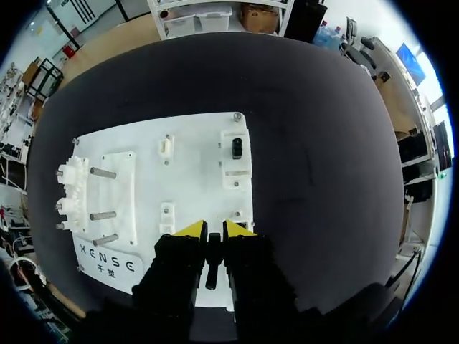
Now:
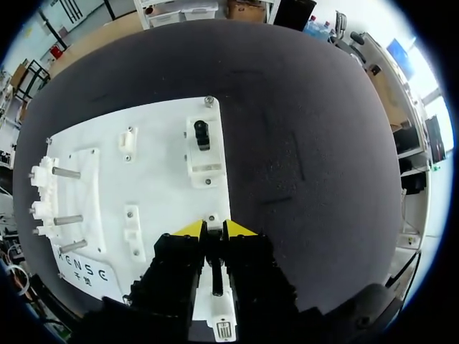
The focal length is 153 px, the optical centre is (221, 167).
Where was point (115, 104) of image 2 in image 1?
[148, 112]
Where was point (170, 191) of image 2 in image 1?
[204, 191]
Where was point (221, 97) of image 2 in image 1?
[245, 112]
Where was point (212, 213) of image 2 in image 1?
[238, 210]
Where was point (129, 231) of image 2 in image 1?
[164, 226]
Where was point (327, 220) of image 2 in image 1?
[332, 220]
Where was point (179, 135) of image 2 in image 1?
[213, 145]
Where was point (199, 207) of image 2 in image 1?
[228, 205]
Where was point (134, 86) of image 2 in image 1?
[166, 96]
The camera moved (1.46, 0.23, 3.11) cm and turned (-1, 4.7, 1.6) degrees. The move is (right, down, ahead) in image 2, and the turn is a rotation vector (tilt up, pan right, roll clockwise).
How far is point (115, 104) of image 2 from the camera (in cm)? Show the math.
In image 1: (148, 112)
Lens distortion: too large to triangulate
Depth ≈ 14.8 cm
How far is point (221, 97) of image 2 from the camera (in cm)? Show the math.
In image 1: (245, 112)
Lens distortion: too large to triangulate
Depth ≈ 15.5 cm
